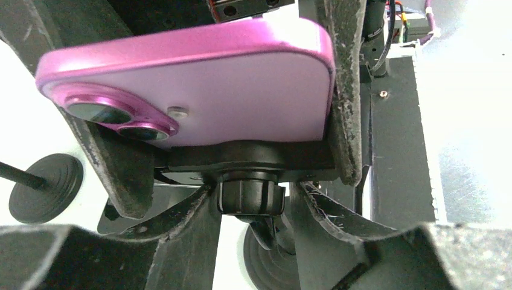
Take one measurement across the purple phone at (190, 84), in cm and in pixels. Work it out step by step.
Actual size ≈ 6.9 cm
Edge pixels: (42, 93), (333, 77)
Size in the image = √((333 - 42)² + (93 - 77)²) = 291 px
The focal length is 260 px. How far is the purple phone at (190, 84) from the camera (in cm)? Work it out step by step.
Depth = focal length × actual size / size in the image = 260 × 6.9 / 291 = 6.2 cm
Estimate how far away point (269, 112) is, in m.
0.076
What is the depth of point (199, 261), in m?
0.094
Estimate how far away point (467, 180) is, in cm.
27.2
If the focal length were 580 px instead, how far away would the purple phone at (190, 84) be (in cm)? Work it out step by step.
Depth = focal length × actual size / size in the image = 580 × 6.9 / 291 = 13.8 cm
